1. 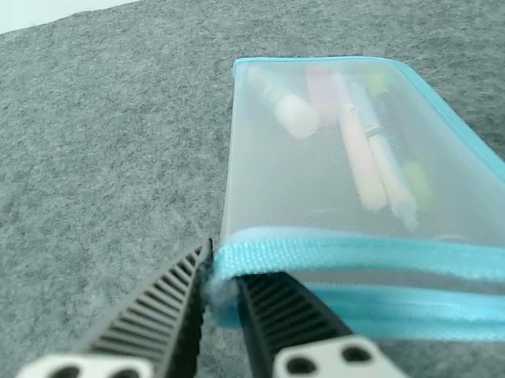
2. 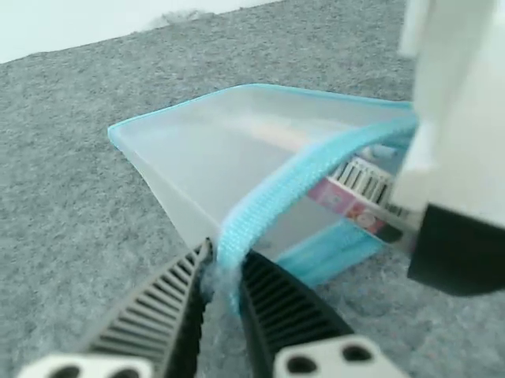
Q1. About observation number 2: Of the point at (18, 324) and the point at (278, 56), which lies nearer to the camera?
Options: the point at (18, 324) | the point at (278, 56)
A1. the point at (18, 324)

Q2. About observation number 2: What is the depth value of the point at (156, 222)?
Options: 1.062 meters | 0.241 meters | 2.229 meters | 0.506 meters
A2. 0.241 meters

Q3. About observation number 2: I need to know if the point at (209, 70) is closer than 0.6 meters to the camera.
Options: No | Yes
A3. Yes

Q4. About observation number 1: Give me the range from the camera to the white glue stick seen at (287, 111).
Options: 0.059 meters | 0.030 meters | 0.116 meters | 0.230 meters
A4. 0.230 meters

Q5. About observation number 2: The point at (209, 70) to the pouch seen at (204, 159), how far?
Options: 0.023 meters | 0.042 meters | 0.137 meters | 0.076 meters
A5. 0.137 meters

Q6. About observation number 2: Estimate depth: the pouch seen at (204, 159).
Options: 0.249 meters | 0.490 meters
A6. 0.249 meters

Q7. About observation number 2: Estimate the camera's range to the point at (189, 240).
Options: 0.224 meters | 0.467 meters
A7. 0.224 meters

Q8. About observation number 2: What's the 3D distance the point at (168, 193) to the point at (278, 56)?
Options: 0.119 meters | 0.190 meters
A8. 0.190 meters

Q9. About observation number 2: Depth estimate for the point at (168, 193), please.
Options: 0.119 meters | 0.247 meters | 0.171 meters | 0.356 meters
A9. 0.247 meters

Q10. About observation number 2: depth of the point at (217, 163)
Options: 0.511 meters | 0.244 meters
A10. 0.244 meters

